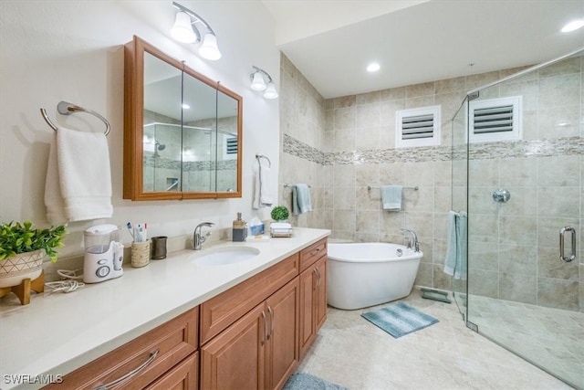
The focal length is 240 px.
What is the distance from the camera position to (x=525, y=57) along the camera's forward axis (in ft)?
7.97

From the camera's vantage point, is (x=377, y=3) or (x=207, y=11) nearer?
(x=207, y=11)

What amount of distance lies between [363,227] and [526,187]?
170cm

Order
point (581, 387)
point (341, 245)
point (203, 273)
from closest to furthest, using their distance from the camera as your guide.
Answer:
point (203, 273)
point (581, 387)
point (341, 245)

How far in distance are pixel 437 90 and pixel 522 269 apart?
2172mm

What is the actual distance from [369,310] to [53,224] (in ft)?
8.33

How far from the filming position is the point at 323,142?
3477mm

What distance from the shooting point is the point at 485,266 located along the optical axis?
246cm

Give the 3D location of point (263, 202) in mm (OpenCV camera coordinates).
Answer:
(-238, 61, 1976)

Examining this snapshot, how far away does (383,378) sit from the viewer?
61.8 inches

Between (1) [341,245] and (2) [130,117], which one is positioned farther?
(1) [341,245]

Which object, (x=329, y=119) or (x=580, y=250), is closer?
(x=580, y=250)

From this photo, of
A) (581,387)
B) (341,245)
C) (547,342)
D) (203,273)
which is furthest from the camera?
(341,245)

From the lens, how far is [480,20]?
191 cm

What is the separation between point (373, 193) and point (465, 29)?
6.13 ft

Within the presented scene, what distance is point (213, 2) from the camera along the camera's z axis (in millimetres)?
1585

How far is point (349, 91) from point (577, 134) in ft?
7.49

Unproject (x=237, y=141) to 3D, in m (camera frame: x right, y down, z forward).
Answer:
(-0.40, -0.39, 1.75)

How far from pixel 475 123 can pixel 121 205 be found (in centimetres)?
317

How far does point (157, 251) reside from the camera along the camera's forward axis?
118 centimetres

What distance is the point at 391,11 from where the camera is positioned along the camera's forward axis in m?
1.83

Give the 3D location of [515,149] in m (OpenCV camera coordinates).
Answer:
(2.27, -0.47, 2.43)

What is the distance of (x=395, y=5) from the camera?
5.97 ft
